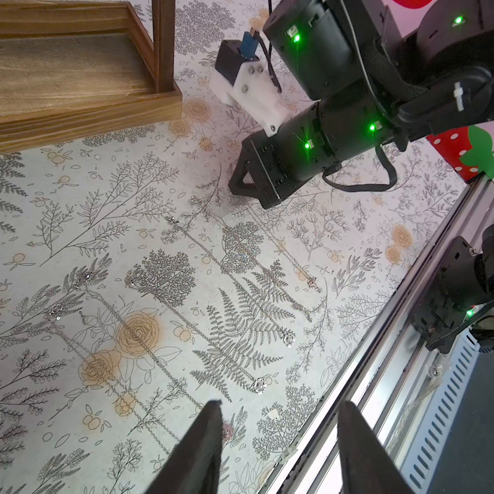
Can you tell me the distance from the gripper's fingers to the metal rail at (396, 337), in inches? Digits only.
12.7

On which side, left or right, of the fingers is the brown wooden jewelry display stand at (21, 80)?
left

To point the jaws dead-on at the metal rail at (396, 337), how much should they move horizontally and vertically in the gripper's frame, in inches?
right by 5.7; down by 7.1

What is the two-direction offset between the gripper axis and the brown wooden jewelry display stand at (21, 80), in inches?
left by 11.8; up by 4.0

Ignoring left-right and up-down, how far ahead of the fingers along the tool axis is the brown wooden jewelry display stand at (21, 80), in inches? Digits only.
12.0

